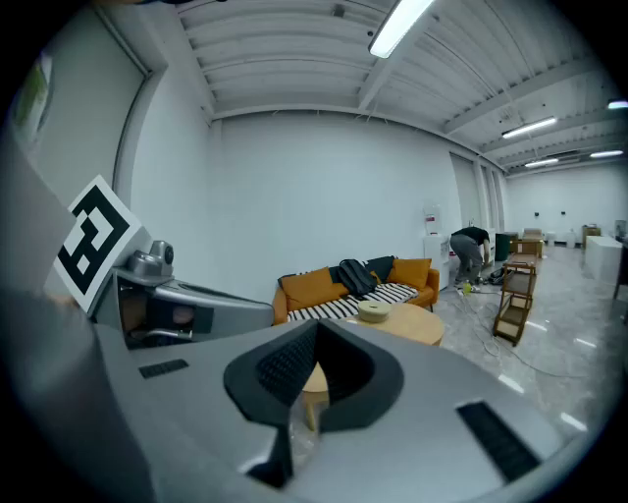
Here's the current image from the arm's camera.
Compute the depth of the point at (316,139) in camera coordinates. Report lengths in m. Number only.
1.62
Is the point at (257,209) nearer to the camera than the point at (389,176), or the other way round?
point at (257,209)
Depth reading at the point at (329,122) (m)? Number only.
1.63
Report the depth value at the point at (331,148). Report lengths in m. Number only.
1.66
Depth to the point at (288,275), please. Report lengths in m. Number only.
1.61
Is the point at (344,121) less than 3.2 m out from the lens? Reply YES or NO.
YES
